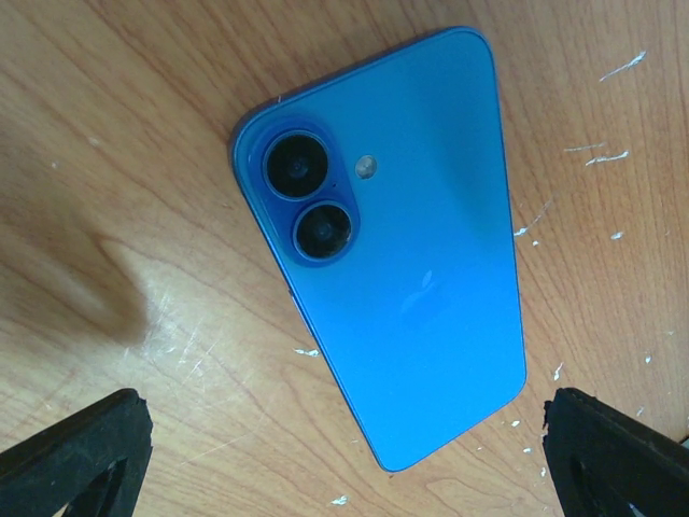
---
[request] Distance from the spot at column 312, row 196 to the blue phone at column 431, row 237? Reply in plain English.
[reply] Straight line: 42mm.
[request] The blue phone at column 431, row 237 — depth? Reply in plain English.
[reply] Approximately 122mm.
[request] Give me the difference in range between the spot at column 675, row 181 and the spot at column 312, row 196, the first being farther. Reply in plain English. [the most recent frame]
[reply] Around 70mm, I think.
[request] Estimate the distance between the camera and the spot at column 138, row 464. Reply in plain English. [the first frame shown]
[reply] About 90mm.
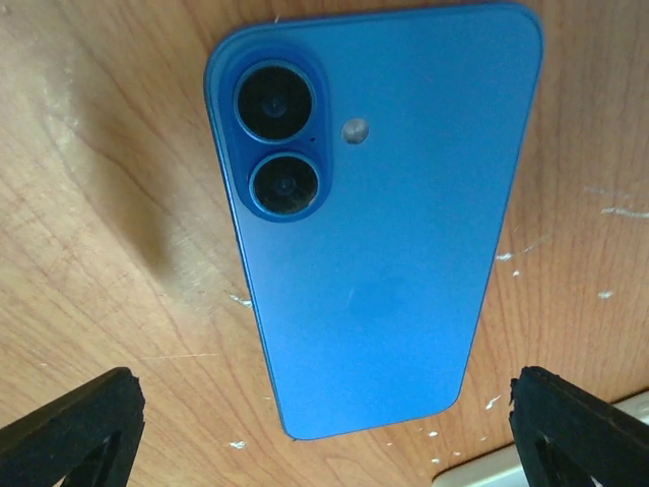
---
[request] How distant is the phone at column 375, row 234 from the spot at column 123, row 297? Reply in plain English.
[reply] roughly 71mm
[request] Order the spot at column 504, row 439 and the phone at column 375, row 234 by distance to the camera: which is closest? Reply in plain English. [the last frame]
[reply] The phone at column 375, row 234, I think.
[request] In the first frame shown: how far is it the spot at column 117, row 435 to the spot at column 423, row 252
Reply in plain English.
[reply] Roughly 87mm.
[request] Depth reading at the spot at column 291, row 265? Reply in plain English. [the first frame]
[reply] The depth is 107mm.
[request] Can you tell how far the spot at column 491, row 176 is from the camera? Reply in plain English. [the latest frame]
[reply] 99mm.
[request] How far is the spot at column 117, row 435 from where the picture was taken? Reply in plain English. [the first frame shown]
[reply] Somewhere near 82mm.
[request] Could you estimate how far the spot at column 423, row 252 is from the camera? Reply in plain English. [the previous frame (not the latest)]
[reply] Roughly 123mm from the viewpoint.
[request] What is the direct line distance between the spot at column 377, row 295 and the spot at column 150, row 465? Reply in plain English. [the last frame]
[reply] Looks like 124mm.
